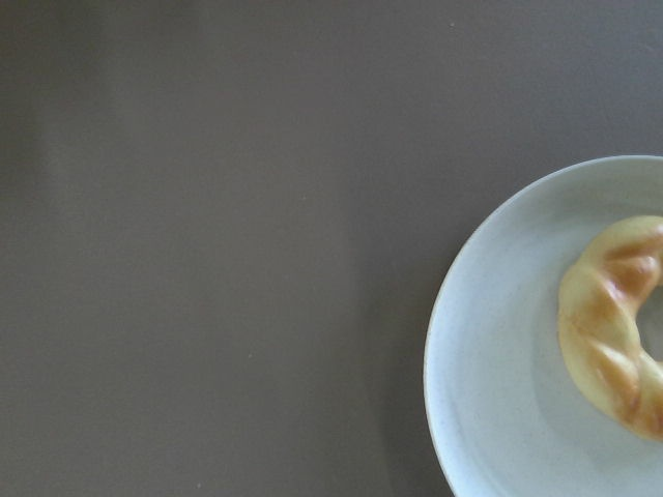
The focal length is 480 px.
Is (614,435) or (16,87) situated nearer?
(614,435)

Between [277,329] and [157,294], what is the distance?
70 mm

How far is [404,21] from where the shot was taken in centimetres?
28.5

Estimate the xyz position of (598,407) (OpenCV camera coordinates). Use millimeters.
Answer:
(139, 81, 250)

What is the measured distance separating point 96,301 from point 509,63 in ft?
0.89

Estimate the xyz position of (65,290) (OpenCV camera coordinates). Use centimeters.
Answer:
(-14.9, 2.2, 27.0)

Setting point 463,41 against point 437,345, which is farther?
point 463,41

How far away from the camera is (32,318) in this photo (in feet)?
0.88

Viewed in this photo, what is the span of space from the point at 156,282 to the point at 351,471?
0.15 m

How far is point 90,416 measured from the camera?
0.860 ft

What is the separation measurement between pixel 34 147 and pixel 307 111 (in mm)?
160

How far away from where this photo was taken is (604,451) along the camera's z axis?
0.25m

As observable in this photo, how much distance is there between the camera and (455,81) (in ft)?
0.92

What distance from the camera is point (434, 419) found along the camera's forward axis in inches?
9.55

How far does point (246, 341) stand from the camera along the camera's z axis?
266mm

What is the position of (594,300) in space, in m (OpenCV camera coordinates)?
(0.131, 0.025, 0.240)

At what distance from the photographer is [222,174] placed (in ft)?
0.91

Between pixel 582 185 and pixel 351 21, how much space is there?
162 millimetres

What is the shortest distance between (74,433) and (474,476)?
0.21 m

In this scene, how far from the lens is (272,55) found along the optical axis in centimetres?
28.4
